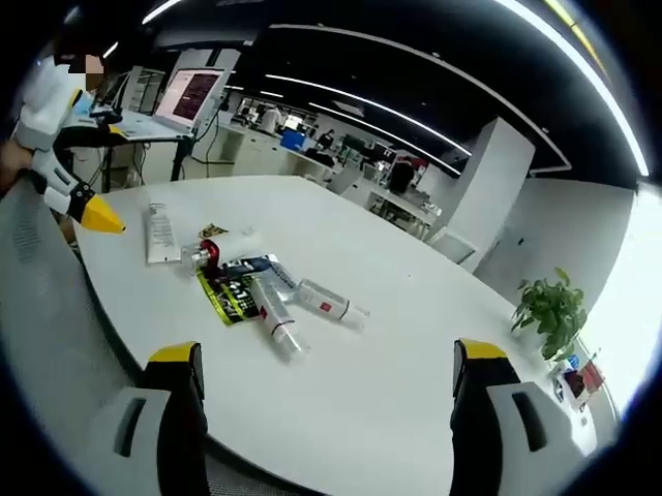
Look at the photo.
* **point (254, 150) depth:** 262.1 centimeters
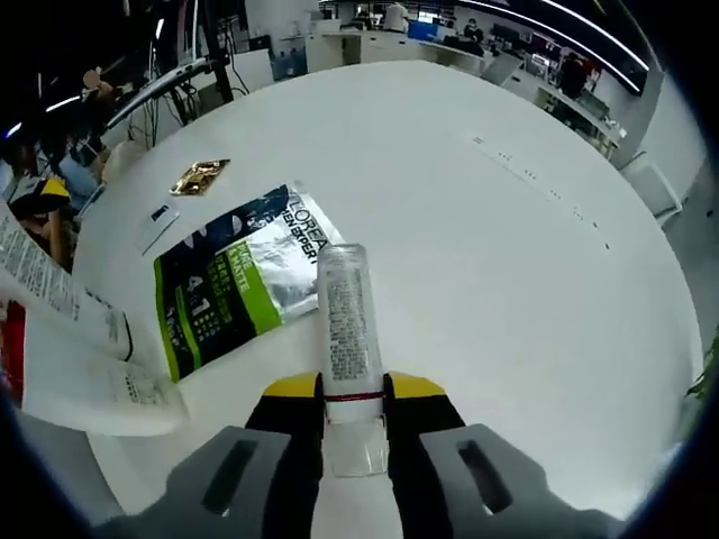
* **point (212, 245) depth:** 16.6 centimeters
